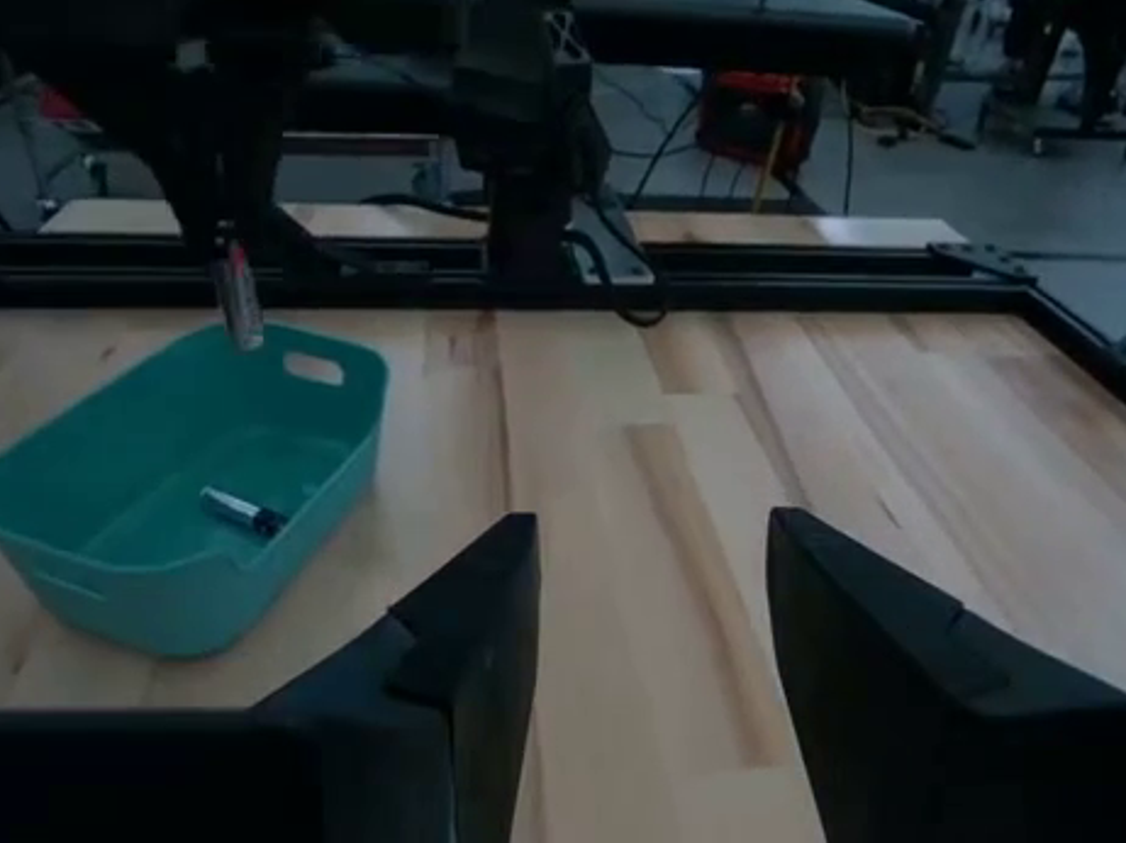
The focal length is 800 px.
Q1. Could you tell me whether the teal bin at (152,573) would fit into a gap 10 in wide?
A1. yes

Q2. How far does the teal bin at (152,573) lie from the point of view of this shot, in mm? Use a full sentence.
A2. From the lens, the teal bin at (152,573) is about 252 mm away.

